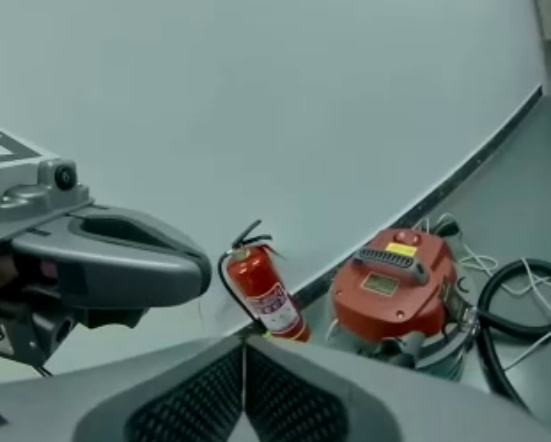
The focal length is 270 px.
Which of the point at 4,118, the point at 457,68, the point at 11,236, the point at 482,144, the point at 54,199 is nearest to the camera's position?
the point at 11,236

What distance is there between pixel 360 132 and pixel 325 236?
1.250 feet

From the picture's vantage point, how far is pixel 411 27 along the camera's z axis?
81.5 cm

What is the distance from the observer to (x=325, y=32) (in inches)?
27.52

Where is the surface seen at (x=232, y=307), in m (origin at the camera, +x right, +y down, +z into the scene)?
(-0.142, 0.299, 0.884)

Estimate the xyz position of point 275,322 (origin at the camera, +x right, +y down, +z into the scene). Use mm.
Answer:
(4, 317, 814)

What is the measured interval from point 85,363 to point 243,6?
1.24m

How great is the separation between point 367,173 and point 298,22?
0.55m

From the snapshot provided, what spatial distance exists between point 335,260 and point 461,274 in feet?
1.76

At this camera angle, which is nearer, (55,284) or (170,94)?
(55,284)

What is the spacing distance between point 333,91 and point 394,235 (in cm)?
48.8

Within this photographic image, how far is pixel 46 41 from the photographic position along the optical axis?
41.9 centimetres

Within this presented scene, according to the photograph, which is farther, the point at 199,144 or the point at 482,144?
the point at 482,144

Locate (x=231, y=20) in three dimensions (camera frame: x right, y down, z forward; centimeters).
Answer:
(-10.4, -52.5, 58.7)

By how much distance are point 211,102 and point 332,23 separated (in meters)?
0.45

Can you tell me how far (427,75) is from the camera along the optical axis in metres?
0.92

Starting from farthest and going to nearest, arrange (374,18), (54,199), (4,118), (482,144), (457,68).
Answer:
(482,144)
(457,68)
(374,18)
(4,118)
(54,199)

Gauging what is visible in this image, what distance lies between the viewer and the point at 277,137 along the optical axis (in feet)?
2.47

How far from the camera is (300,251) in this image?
0.93 m

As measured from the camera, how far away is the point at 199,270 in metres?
0.12

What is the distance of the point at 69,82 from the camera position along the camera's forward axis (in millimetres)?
481

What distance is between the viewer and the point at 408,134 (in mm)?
962

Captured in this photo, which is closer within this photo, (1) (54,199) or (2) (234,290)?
(1) (54,199)
